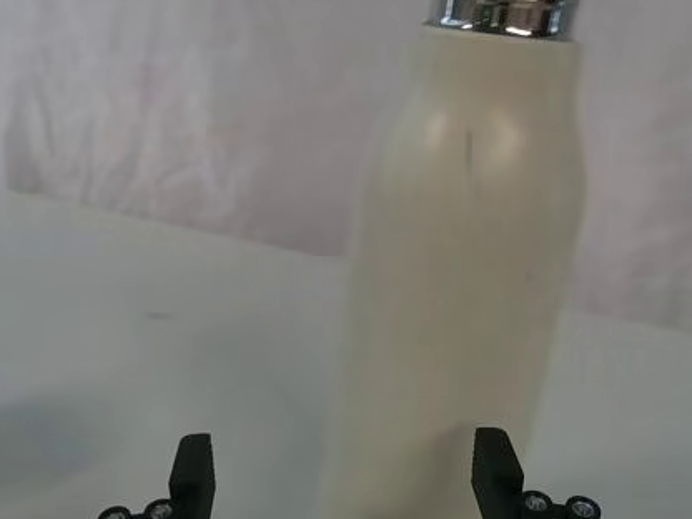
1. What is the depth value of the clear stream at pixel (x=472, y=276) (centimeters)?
I can't answer that: there isn't a clear stream in the photo.
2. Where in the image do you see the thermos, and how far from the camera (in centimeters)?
(x=466, y=281), 17.5 cm
